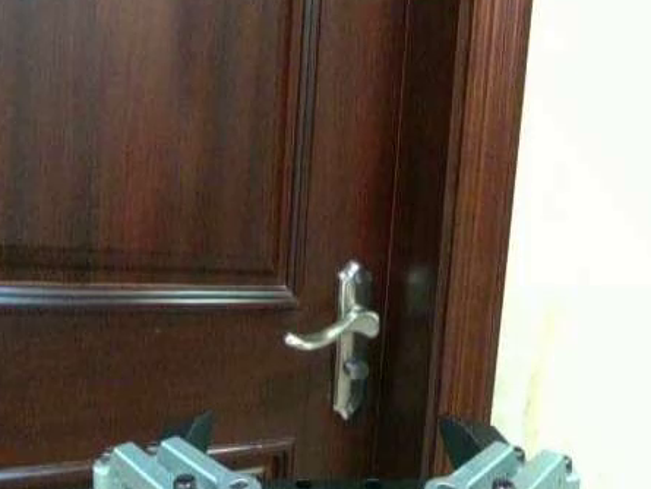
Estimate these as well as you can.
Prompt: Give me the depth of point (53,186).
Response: Around 0.446 m.

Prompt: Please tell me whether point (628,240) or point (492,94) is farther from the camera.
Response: Point (628,240).

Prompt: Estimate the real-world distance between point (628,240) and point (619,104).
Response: Around 0.134 m.

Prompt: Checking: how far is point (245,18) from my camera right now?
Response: Around 0.509 m.

